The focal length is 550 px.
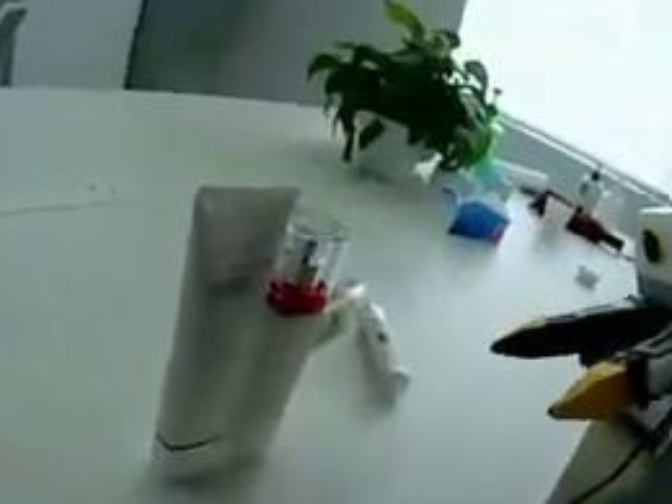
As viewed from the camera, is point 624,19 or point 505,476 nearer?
point 505,476

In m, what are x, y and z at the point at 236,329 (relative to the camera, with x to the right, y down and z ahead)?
(-0.050, 0.039, 0.270)

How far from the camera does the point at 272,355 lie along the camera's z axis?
11.74 inches

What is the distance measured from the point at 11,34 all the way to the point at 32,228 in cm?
174.5

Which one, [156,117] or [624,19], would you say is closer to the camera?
[156,117]

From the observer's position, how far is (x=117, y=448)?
308 millimetres

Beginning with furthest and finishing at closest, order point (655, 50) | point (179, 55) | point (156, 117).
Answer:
point (179, 55) → point (655, 50) → point (156, 117)

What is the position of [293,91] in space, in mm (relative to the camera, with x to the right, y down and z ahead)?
(-231, -952, 3162)

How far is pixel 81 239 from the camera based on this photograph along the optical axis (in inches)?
20.56

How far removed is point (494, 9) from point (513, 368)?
2.37 m

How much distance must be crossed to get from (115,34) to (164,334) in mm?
3018

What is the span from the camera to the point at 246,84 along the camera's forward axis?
334.2 centimetres

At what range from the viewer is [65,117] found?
0.89 metres

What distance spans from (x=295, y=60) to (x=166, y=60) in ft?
3.86

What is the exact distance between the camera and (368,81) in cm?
107.8

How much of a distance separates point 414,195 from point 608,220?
2.761ft

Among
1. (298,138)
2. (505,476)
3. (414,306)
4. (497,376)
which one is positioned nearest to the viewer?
(505,476)

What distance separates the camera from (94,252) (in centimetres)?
50.8

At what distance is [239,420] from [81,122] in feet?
2.52

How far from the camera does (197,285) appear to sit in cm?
24.5

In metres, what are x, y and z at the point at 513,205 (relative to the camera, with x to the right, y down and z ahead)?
(0.477, -0.125, 1.413)

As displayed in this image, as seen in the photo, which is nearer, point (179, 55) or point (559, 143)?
point (559, 143)

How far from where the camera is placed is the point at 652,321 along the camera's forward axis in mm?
342
